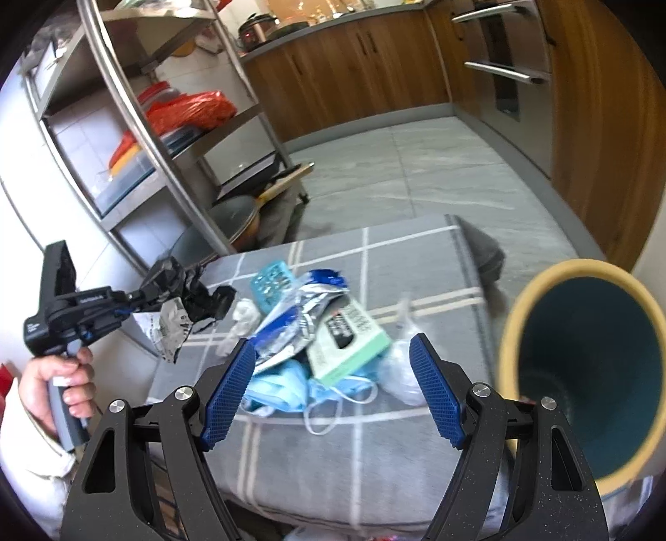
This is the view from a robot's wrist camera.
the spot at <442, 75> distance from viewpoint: 42.1 inches
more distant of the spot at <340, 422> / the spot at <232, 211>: The spot at <232, 211>
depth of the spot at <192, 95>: 18.1 inches
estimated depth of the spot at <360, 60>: 42.6 inches
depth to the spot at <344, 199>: 37.7 inches
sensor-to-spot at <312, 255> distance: 16.4 inches
